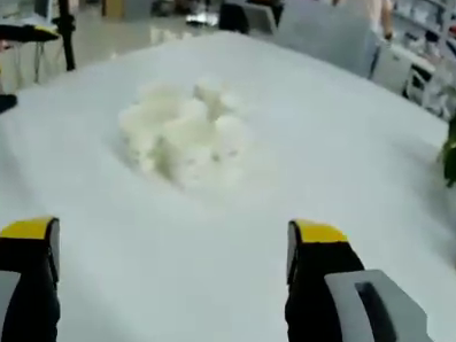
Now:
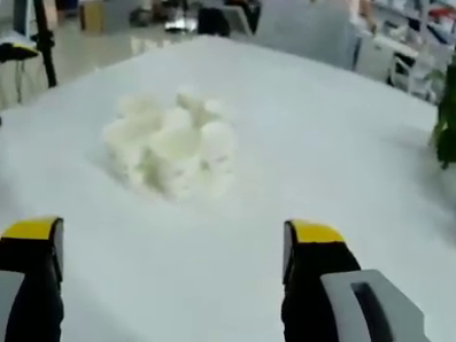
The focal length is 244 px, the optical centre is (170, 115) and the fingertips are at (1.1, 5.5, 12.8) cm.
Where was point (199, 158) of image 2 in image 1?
[211, 150]
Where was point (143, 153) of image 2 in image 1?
[155, 140]
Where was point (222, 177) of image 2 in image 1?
[232, 170]
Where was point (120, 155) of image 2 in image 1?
[132, 141]
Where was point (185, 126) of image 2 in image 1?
[200, 118]
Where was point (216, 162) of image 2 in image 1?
[227, 155]
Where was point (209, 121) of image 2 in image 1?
[224, 114]
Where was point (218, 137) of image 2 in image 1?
[231, 131]
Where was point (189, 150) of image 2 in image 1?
[202, 140]
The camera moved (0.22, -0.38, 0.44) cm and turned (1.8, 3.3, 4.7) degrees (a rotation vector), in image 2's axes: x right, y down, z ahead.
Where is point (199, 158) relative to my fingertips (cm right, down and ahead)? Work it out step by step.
Same point in image 1: (211, 150)
Lens distortion: small
Corrected for the turn = (211, 150) rotated by (-1.8, -3.3, -4.7) degrees = (200, 155)
Parallax in y = 155 - 158 = -3 px, too small to triangulate
Depth ~ 31.3 cm
Right of the camera ~ 3.8 cm
Down from the camera ~ 5.7 cm
Offset = (right, down, depth) - fingertips = (3.8, 5.7, 31.3) - (1.1, 5.5, 12.8) = (2.7, 0.2, 18.5) cm
If I closed now, would that point be between the fingertips? no
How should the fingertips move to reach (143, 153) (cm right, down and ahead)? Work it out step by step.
Same point in image 1: (155, 140)
Lens distortion: small
Corrected for the turn = (155, 140) rotated by (-1.8, -3.3, -4.7) degrees = (143, 150)
Parallax in y = 150 - 153 = -3 px, too small to triangulate
Depth ~ 32.6 cm
Right of the camera = (x - centre x) * depth / focal length = (143 - 170) * 32.6 / 244 = -3.6 cm
Down from the camera = (y - centre y) * depth / focal length = (153 - 115) * 32.6 / 244 = 5.1 cm
Offset = (right, down, depth) - fingertips = (-3.6, 5.1, 32.6) - (1.1, 5.5, 12.8) = (-4.7, -0.4, 19.8) cm
If I closed now, would that point be between the fingertips? no
